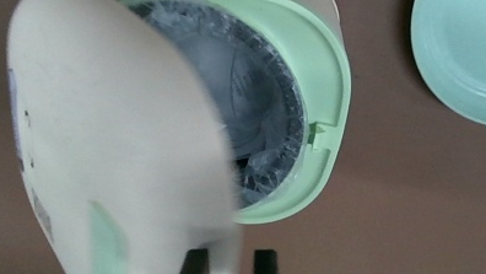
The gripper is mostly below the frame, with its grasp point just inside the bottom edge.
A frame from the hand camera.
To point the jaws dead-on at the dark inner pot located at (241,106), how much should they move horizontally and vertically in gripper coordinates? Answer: 0.4 centimetres to the left / 3.6 centimetres up
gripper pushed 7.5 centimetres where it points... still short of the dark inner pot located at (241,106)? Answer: Yes
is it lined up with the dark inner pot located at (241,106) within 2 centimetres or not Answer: No
